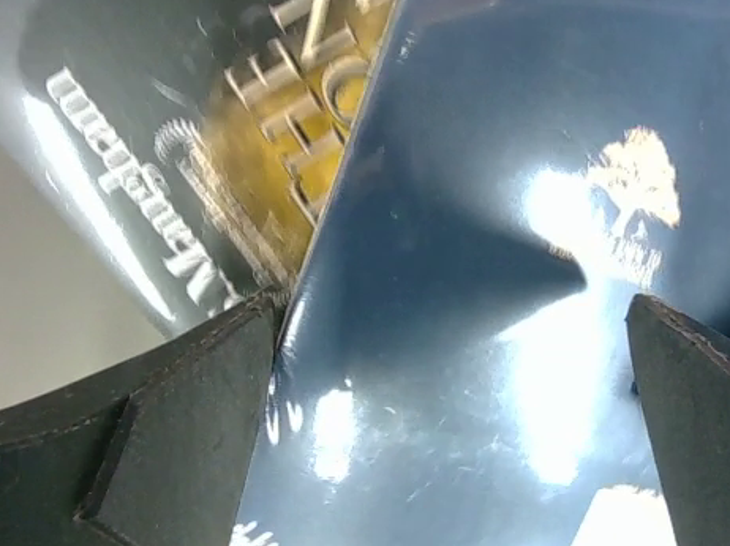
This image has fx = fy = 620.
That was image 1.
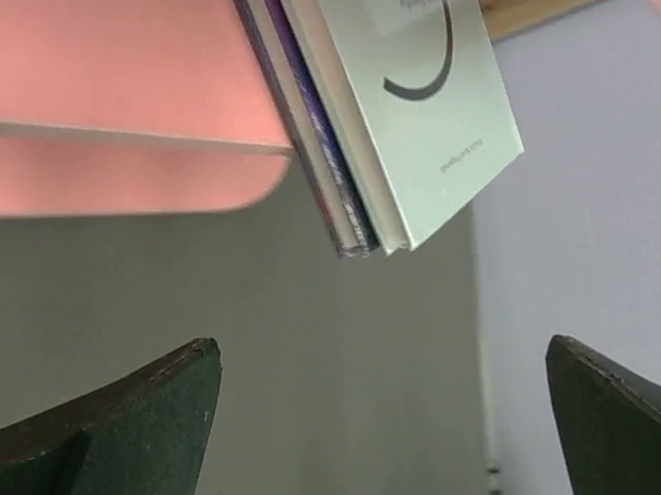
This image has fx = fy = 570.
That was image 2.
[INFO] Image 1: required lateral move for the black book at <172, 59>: Left
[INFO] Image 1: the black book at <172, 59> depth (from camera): 6 in
